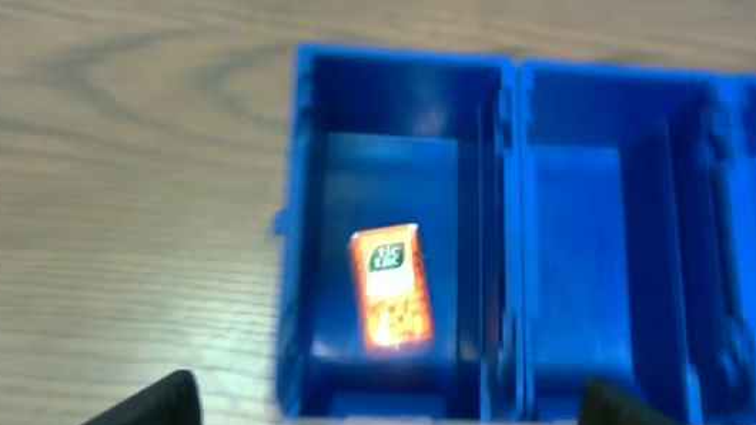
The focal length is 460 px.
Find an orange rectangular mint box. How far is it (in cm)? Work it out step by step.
Position in the image: (387, 261)
Endpoints: (382, 229), (400, 347)
Span in the image = √((400 - 382)² + (347 - 229)²) = 119 px
Physical span ≈ 6.5 cm
Depth = focal length × physical span / span in the image = 460 × 6.5 / 119 = 25.1 cm
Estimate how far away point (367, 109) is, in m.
0.26
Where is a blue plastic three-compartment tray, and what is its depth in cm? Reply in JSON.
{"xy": [619, 194], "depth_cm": 28.0}
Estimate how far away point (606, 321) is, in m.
0.26
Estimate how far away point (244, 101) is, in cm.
28.7
